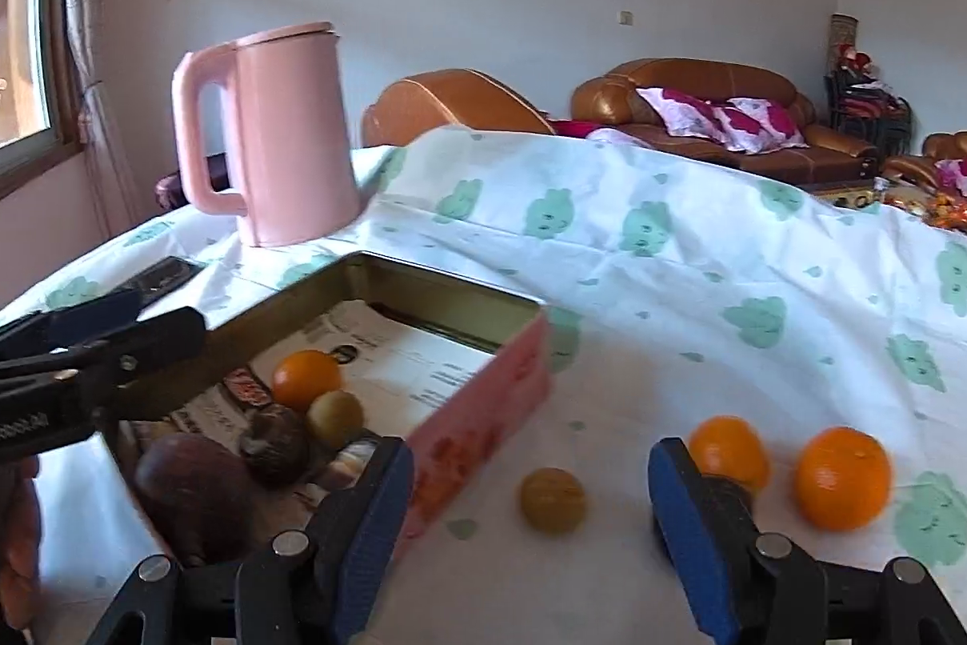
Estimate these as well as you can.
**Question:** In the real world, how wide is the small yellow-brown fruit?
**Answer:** 27 mm.

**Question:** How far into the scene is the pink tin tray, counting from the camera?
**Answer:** 205 mm.

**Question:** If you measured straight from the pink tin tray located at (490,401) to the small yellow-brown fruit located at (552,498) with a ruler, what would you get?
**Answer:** 51 mm.

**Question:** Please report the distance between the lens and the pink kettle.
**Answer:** 400 mm.

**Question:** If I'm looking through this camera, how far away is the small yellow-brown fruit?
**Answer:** 175 mm.

